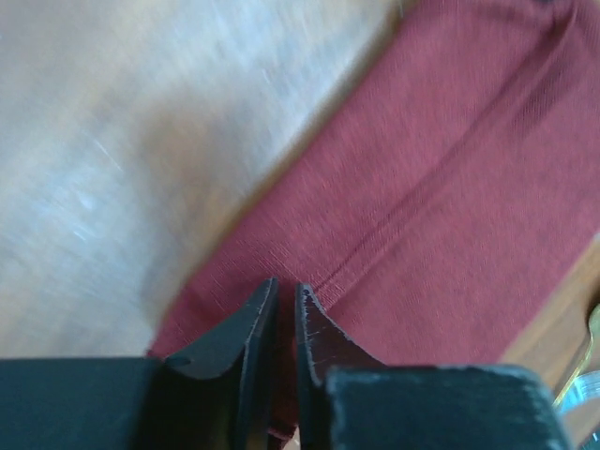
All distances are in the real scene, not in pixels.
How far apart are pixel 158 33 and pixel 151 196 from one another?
0.208ft

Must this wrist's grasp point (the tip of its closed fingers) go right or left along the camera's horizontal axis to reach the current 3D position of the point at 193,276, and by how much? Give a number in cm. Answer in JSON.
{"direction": "left", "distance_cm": 4.3}

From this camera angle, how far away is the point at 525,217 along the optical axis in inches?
7.99

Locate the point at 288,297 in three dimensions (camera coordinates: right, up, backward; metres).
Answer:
(-0.008, -0.032, -0.168)

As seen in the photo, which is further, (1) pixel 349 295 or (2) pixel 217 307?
(1) pixel 349 295

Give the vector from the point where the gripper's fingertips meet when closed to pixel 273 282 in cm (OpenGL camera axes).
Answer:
(-0.6, 0.1, -0.6)

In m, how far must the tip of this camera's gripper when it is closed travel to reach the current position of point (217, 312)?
0.040

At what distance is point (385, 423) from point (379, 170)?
0.143 metres

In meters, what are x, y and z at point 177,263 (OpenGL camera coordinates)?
(-0.058, -0.016, -0.165)

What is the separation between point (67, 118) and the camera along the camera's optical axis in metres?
0.137

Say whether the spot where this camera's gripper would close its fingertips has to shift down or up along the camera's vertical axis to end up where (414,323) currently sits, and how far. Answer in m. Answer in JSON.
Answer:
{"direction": "down", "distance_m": 0.030}

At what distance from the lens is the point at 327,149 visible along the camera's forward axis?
15.9 centimetres

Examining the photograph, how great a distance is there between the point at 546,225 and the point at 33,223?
25.3 centimetres

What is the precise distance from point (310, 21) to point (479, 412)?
6.20 inches

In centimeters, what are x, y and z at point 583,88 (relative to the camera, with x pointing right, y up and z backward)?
(14.1, 7.1, -18.4)

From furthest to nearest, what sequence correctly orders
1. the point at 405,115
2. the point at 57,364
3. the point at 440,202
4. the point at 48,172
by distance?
the point at 440,202
the point at 405,115
the point at 48,172
the point at 57,364

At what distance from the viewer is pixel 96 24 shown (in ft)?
0.429

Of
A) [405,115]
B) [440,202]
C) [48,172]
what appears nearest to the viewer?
[48,172]

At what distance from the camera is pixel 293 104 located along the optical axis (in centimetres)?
15.9

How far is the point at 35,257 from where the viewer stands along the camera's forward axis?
0.486 ft

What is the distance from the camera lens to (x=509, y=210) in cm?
20.0

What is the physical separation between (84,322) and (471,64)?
209 millimetres

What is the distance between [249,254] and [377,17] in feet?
0.386

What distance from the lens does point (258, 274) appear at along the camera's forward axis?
0.166 metres

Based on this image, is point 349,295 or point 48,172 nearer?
point 48,172

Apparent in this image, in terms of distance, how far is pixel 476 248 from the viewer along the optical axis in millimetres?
202

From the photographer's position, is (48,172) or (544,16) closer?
(48,172)
